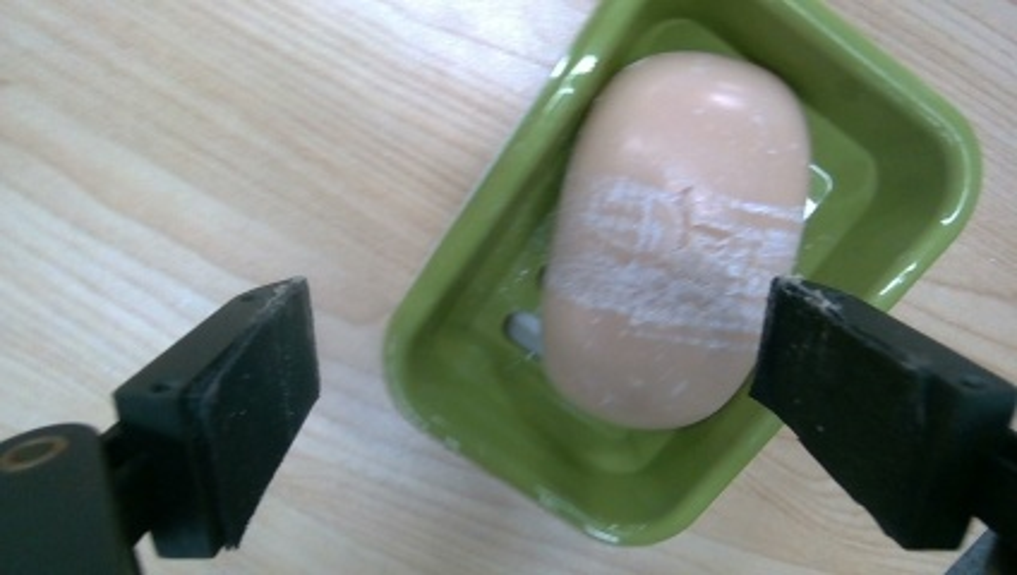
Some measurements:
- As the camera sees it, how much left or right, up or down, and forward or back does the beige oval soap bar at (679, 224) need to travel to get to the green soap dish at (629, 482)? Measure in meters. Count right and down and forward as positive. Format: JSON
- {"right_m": -0.004, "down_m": 0.065, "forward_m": 0.029}
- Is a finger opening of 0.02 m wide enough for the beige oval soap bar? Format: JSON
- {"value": false}
